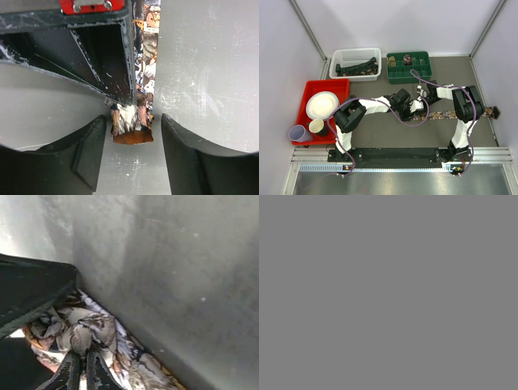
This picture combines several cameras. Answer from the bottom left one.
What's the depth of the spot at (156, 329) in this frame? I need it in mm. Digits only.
122
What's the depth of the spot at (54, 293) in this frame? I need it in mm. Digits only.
131
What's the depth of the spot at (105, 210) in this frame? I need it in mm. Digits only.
106
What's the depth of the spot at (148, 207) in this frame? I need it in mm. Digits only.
92
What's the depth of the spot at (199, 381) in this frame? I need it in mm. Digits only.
119
